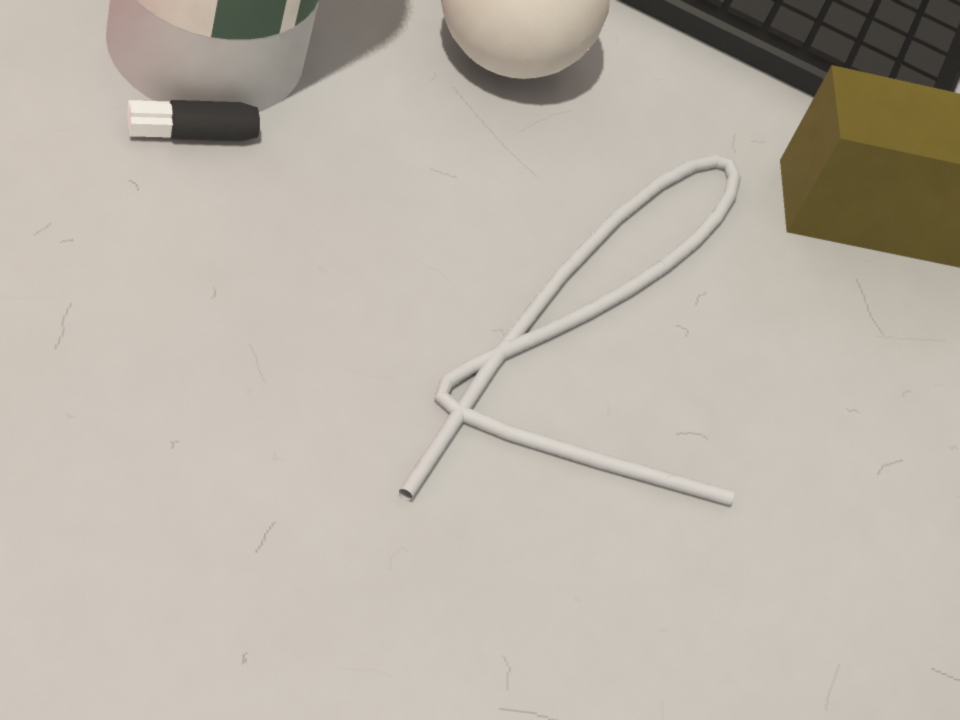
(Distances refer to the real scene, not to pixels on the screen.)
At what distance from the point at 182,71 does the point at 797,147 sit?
24.3 centimetres

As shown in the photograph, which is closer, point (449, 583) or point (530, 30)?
point (449, 583)

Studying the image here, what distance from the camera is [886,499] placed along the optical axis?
2.135 feet

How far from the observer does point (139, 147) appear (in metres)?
0.663

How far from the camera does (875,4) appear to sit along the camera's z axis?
802 millimetres

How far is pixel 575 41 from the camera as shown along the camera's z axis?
70.1 cm

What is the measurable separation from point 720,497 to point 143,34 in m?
0.264

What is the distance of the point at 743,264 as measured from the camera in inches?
27.73

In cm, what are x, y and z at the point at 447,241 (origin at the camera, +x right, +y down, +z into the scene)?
(-1.2, -4.4, 67.3)

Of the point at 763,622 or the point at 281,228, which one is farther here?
the point at 281,228

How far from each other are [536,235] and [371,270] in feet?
0.227

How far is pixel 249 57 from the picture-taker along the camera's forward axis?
0.661 m

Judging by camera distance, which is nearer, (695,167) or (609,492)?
(609,492)

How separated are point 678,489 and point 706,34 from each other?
9.27 inches

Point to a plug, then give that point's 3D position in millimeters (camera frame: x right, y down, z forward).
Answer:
(193, 120), at (-104, -87, 662)

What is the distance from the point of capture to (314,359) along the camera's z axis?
62.5cm

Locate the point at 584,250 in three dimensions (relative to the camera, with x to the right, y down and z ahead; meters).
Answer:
(0.039, -0.041, 0.681)

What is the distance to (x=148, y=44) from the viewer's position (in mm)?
661
